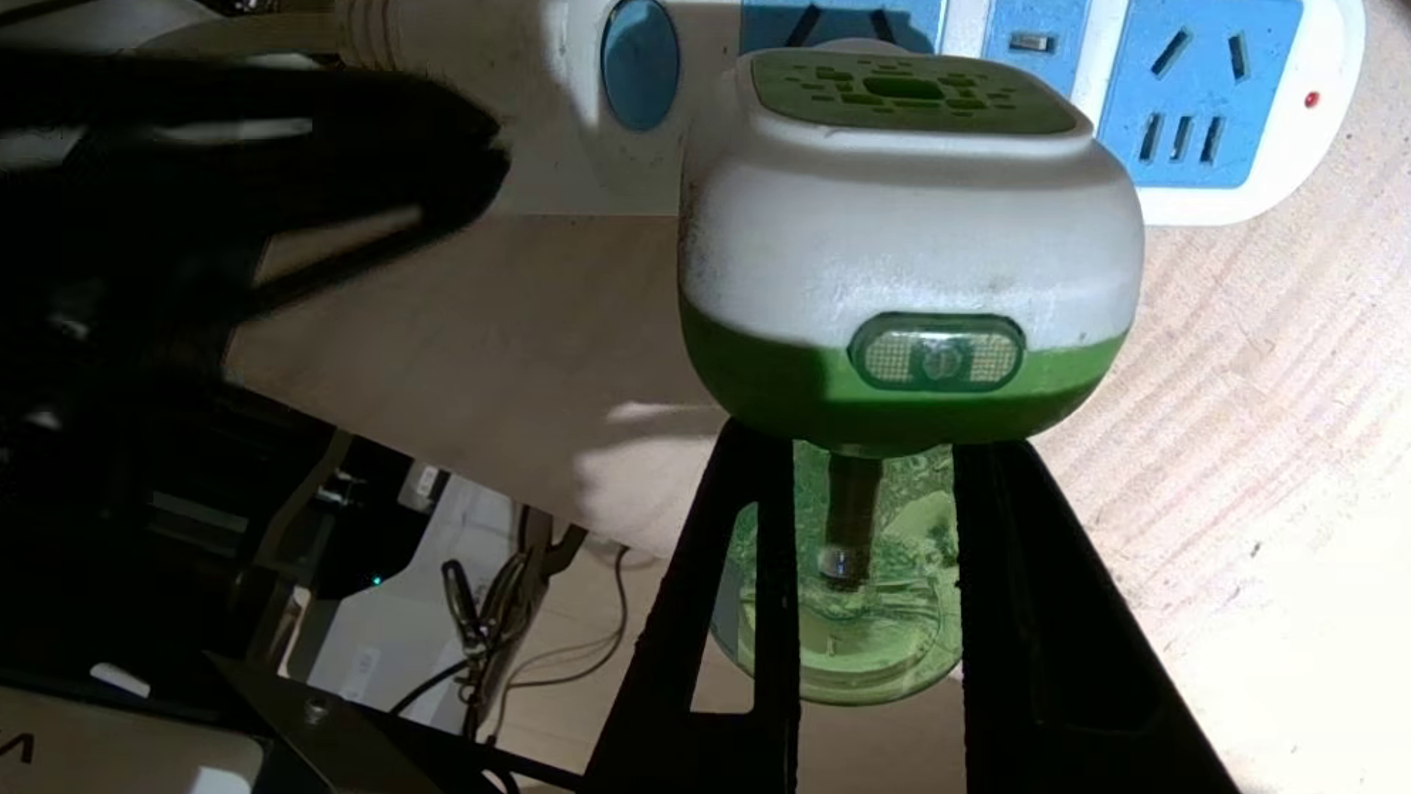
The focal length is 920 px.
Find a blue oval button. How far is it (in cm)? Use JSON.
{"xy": [640, 54], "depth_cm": 15.7}
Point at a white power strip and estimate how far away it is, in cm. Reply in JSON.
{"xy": [489, 23], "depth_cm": 15.3}
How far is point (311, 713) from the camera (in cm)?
37.4
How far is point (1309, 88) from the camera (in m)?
0.175
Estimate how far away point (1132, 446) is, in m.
0.251
